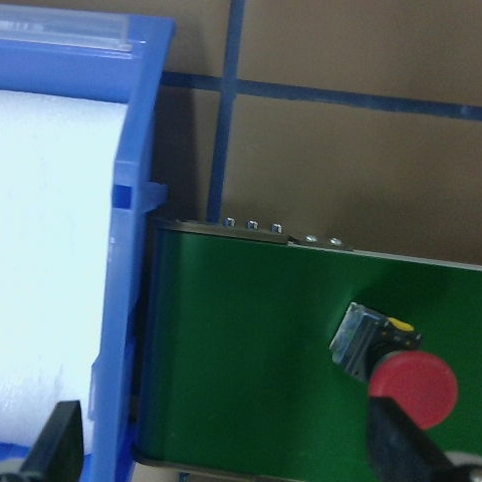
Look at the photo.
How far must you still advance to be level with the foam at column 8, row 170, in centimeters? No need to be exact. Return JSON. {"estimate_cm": 17}
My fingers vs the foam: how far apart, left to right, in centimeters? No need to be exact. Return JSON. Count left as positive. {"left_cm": 13}
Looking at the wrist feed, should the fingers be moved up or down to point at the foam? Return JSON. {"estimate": "up"}
